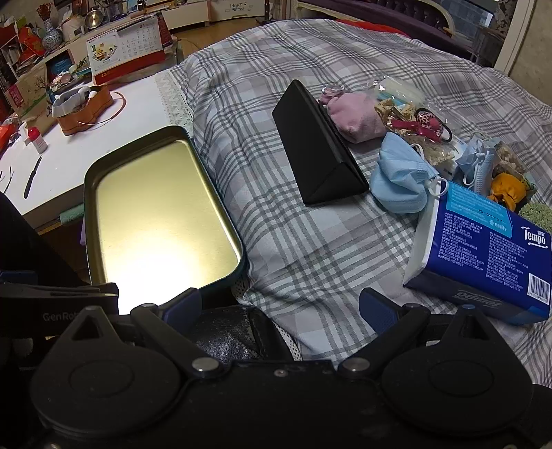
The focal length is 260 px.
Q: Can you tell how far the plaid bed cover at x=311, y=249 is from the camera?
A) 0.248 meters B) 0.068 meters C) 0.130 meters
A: A
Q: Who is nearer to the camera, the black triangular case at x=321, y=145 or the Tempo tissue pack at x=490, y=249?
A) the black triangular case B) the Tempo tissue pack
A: B
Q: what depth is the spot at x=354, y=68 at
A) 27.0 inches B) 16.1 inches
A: B
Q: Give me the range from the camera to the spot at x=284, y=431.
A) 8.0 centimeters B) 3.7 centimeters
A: B
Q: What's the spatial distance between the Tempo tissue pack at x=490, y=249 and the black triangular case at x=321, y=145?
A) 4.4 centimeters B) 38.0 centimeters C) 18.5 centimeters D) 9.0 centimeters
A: C
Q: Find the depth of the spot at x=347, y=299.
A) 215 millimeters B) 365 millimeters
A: A
